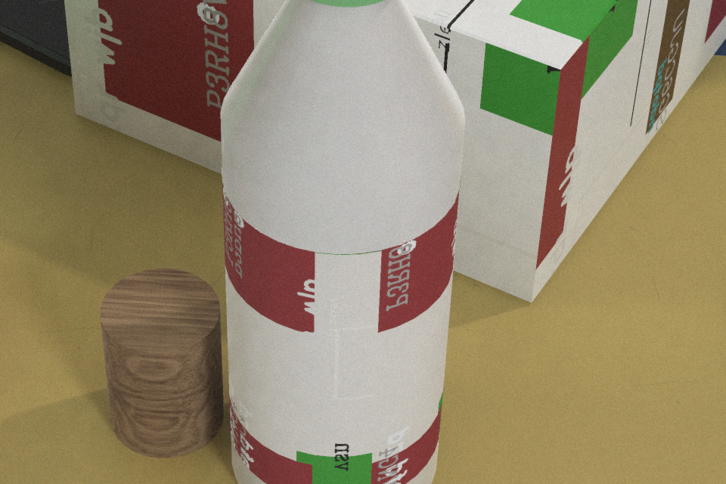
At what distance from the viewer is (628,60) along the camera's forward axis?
0.62 m

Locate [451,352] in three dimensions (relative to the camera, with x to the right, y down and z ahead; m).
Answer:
(0.029, 0.036, 0.611)

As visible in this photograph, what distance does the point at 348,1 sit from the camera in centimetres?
44.3

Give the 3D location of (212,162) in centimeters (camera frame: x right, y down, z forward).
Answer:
(-5.3, -2.8, 66.9)

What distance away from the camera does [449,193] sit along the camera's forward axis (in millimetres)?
485

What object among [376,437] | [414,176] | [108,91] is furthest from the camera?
[108,91]

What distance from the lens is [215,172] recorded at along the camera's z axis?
2.204 feet

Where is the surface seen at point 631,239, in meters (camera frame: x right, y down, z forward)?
(0.093, -0.001, 0.652)

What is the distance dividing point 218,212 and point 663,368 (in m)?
0.16

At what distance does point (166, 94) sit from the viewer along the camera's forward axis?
0.66m

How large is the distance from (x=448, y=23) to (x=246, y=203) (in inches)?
4.83

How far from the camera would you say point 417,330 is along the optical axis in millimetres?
507

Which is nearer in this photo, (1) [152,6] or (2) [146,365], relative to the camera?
(2) [146,365]

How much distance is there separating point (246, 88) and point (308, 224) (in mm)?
38

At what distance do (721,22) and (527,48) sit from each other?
0.18 meters

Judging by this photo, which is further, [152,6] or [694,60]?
[694,60]

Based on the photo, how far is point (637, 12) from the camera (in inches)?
24.06

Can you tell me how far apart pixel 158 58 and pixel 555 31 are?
0.15 m

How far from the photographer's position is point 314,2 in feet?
1.47

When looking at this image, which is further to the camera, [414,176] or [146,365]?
[146,365]

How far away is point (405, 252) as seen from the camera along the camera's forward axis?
0.48 m

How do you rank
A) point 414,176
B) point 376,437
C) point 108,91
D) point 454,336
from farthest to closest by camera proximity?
point 108,91, point 454,336, point 376,437, point 414,176

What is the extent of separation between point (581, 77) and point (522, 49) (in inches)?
1.04
